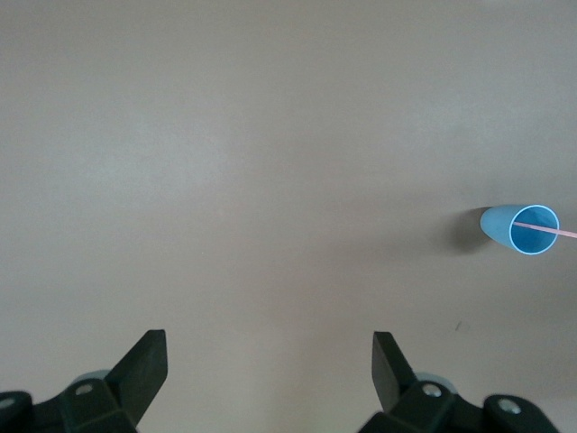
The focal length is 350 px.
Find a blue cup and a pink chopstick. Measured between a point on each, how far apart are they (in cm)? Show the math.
Blue cup: pixel (527, 241), depth ~ 57.2 cm
Pink chopstick: pixel (521, 225), depth ~ 56.6 cm
Difference across the image ~ 3.1 cm
Depth difference = 57.2 - 56.6 = 0.6 cm
Straight-line distance = sqrt(difference across the image**2 + depth difference**2) = sqrt(3.1**2 + 0.6**2) = 3.2 cm
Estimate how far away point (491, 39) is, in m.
0.587
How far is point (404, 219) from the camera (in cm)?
62.5
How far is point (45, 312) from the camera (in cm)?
63.4
